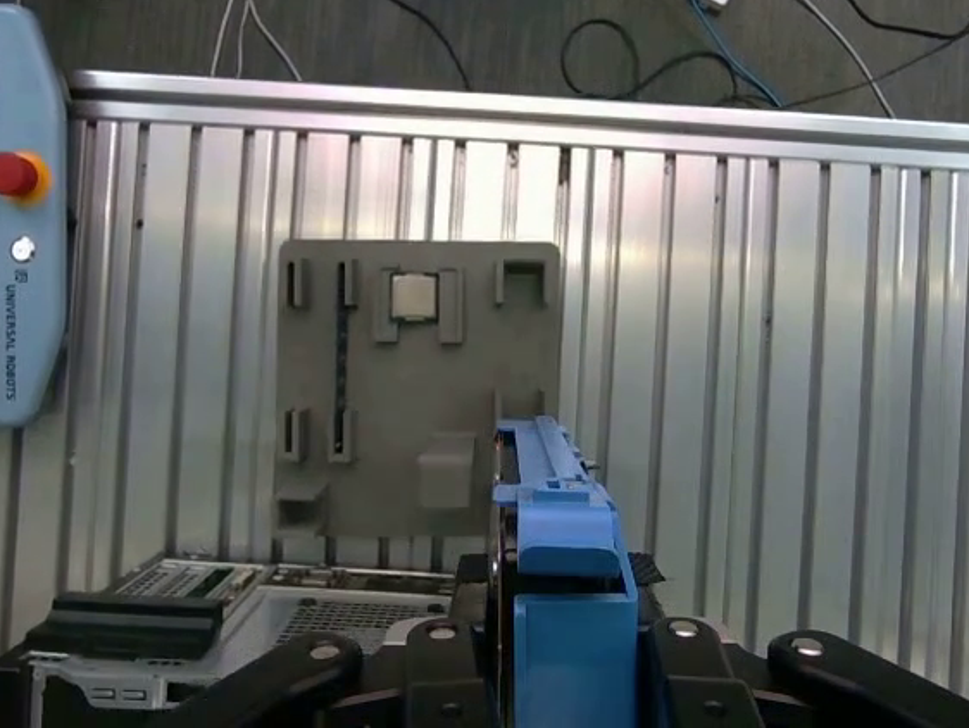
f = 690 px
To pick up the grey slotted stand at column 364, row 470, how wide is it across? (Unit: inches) My estimate is 8.2 inches.
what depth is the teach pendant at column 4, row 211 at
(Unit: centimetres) Somewhere near 47.3 centimetres.
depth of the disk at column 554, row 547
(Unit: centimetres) 12.4 centimetres, roughly.
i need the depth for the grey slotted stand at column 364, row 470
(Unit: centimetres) The depth is 50.3 centimetres.
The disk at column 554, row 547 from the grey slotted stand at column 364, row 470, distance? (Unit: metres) 0.401 metres or so.
